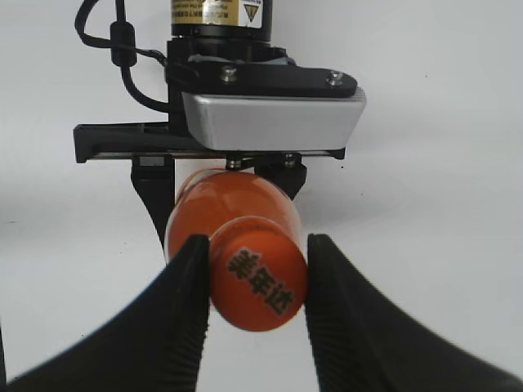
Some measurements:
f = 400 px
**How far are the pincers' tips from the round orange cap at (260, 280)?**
12 millimeters

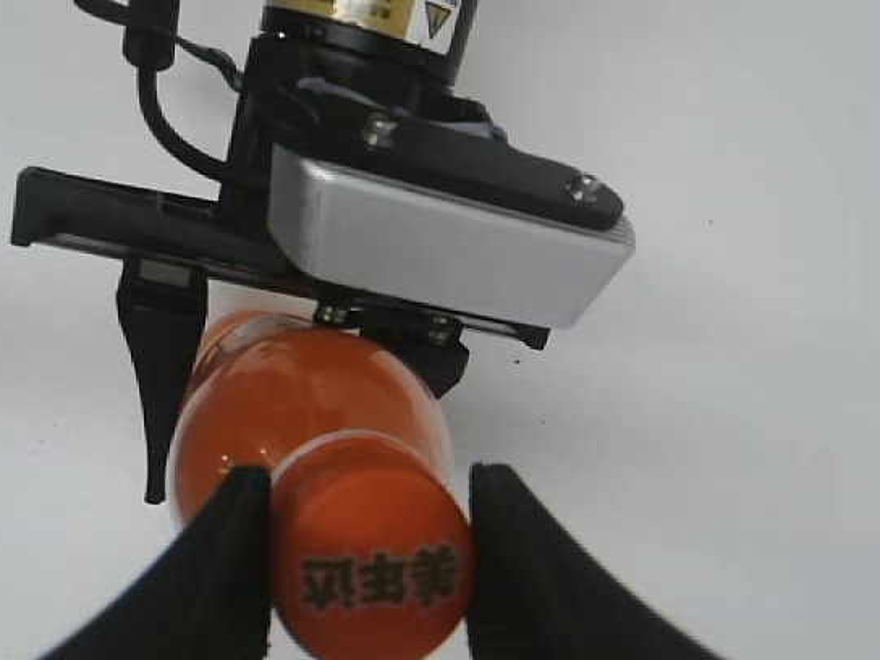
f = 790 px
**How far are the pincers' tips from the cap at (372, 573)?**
15 millimeters

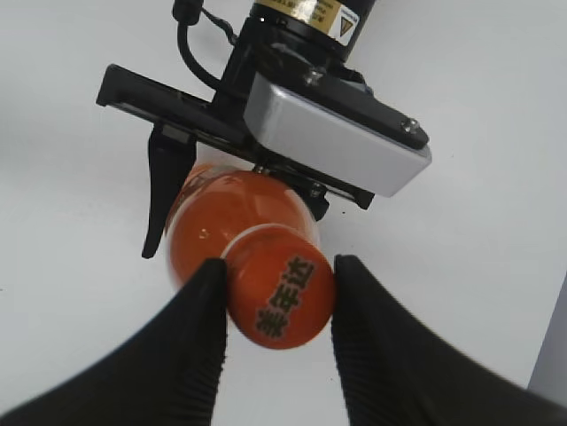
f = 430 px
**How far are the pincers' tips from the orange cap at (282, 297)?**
9 millimeters

